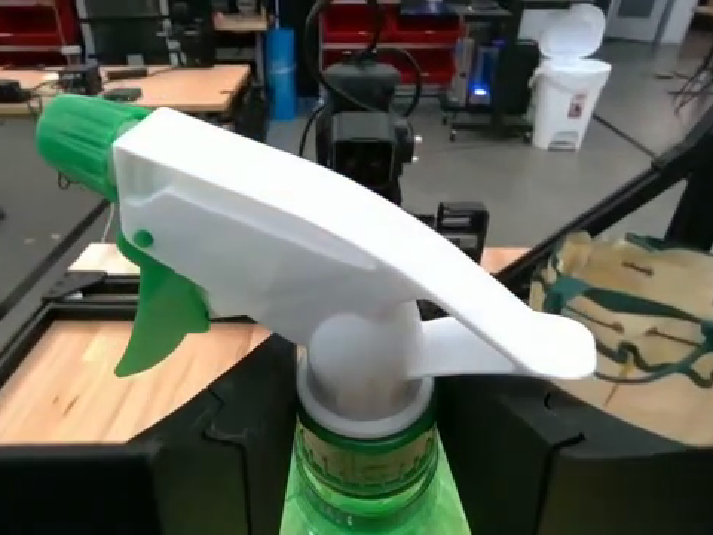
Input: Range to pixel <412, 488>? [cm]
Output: roughly 9.3 cm
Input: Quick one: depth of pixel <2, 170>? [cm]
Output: roughly 310.3 cm
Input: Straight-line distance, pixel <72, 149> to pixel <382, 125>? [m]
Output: roughly 0.290 m
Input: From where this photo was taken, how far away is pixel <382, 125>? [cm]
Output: roughly 34.3 cm
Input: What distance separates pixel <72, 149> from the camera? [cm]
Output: roughly 7.2 cm
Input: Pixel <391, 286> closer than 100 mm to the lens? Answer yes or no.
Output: yes
